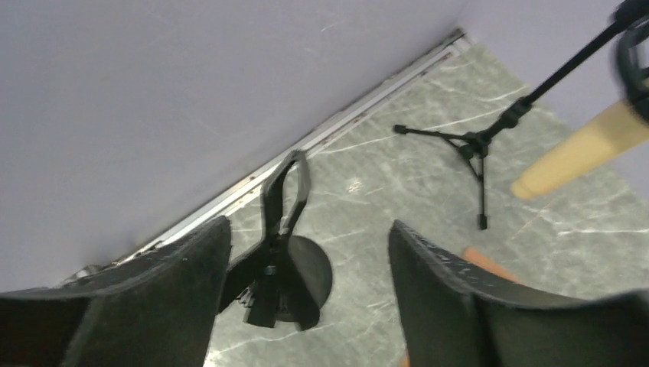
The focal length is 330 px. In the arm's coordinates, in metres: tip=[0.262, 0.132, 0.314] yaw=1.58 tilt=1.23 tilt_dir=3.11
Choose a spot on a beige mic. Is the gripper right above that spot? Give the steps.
Beige mic: pixel (616, 131)
Going straight down, the gripper lands at: (294, 276)
Error right in the picture: about 0.219 m
Error up in the picture: about 0.082 m
Picture right, in the arm's axes = (cos(yaw), sin(yaw)) = (cos(1.58), sin(1.58)) = (-0.009, 1.000)
Picture up, in the arm's axes = (-sin(yaw), cos(yaw)) = (-1.000, -0.009)
Move = error right * picture right + error up * picture up = 0.219 * (-0.009, 1.000) + 0.082 * (-1.000, -0.009) = (-0.084, 0.218) m
Goal = tip + move = (0.262, 0.132) + (-0.084, 0.218) = (0.178, 0.350) m
Distance to move = sqrt((-0.084)^2 + 0.218^2) = 0.234 m
Lined up (within 0.02 m)? 0.234 >= 0.02, so no
